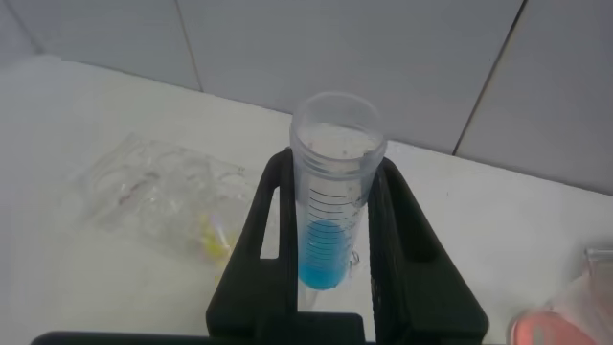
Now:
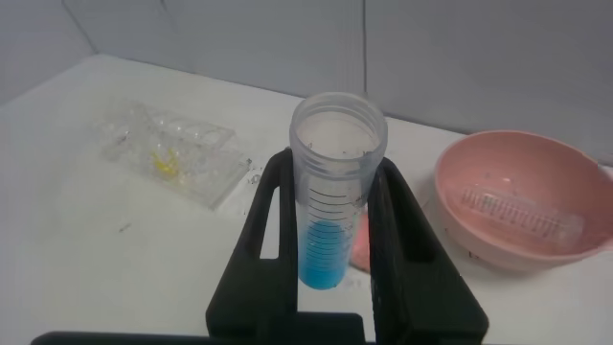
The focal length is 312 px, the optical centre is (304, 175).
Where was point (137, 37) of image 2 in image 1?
[119, 39]
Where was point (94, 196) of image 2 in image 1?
[88, 292]
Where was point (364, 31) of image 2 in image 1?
[496, 62]
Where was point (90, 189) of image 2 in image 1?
[78, 277]
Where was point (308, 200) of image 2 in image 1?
moved
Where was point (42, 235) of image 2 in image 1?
out of view
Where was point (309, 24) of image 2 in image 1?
[413, 46]
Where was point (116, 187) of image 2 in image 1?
[125, 273]
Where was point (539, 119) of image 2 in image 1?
out of view
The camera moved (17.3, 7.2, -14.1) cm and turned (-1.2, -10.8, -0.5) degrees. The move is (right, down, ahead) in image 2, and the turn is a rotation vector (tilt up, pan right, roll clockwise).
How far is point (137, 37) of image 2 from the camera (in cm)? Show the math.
Same point in image 1: (119, 39)
Lens distortion: small
Without the rotation = (119, 39) rotated by (1.2, 10.8, 0.5) degrees = (191, 42)
Parallax in x = 191 - 137 = 54 px
Pixels from centre = 191 - 304 = -113 px
Depth = (focal length · move right - pixels from centre · move ahead) / parallax = (312 · 17.3 - (-113) · (-14.1)) / 54 = (5397.6 - 1593.3) / 54 = 3804.3 / 54 = 70.5 cm
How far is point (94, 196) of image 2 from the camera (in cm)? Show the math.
Same point in image 1: (88, 292)
Lens distortion: small
Without the rotation = (88, 292) rotated by (1.2, 10.8, 0.5) degrees = (166, 272)
Parallax in y = 272 - 196 = 76 px
Pixels from centre = 272 - 175 = 97 px
Depth = (focal length · move down - pixels from centre · move ahead) / parallax = (312 · 7.2 - 97 · (-14.1)) / 76 = (2246.4 - (-1367.7)) / 76 = 3614.1 / 76 = 47.6 cm
